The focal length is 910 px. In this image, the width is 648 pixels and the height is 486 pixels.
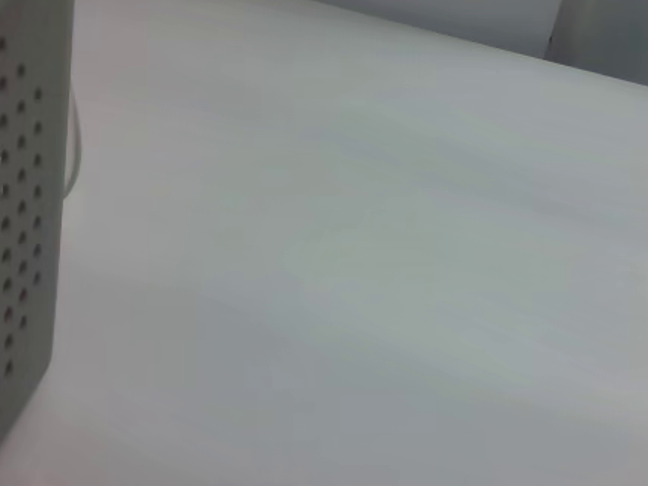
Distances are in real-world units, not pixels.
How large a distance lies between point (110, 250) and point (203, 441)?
0.13 metres

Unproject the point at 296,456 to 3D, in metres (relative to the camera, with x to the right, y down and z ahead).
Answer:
(-0.010, 0.077, 0.326)

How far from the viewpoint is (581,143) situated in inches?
24.65

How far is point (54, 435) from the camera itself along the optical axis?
1.030 feet

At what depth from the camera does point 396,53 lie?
0.72 meters

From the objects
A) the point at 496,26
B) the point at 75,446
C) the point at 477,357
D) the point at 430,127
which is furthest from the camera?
the point at 496,26

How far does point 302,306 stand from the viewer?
0.41m

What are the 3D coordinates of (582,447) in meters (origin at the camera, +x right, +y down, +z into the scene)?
(0.101, 0.080, 0.358)

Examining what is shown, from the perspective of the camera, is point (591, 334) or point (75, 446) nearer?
point (75, 446)

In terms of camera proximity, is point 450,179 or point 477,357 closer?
point 477,357

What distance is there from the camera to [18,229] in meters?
0.26

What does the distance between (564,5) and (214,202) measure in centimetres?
46.5

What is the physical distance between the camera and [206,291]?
40.3cm

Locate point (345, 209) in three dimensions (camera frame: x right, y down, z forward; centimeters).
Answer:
(1.1, -1.8, 48.8)

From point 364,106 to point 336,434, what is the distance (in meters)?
0.32

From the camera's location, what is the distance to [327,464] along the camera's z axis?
32.5 centimetres

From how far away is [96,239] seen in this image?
42.3 centimetres

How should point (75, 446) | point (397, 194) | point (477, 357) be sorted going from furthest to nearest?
point (397, 194) → point (477, 357) → point (75, 446)

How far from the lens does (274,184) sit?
19.67 inches

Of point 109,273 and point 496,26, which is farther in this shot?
point 496,26

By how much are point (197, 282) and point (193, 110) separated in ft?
0.60

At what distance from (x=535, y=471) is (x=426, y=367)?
6.5 centimetres

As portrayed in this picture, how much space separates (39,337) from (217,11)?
1.536ft
